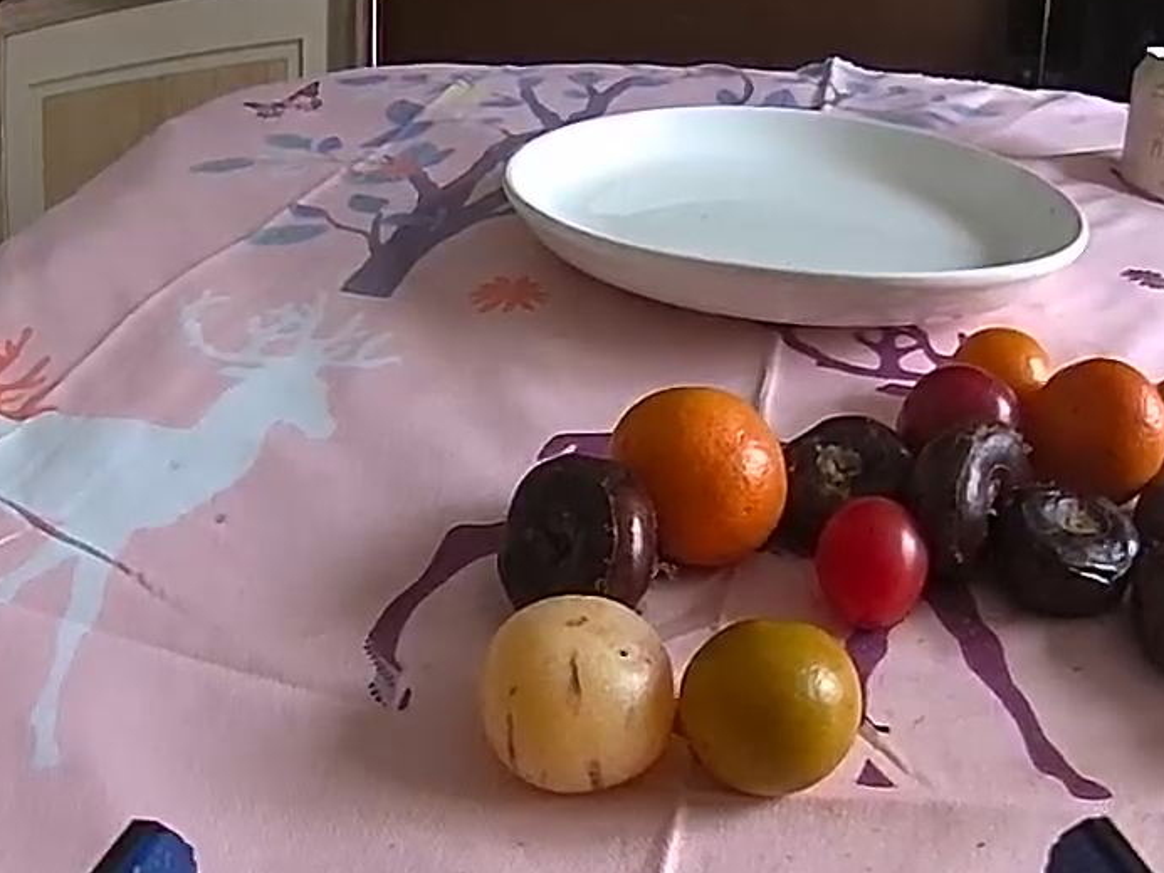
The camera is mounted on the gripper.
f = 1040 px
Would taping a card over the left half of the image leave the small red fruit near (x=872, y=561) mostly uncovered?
yes
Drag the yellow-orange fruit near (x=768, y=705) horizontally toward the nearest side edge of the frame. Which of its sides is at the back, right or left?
left
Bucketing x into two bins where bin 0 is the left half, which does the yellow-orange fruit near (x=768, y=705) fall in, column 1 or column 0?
column 1
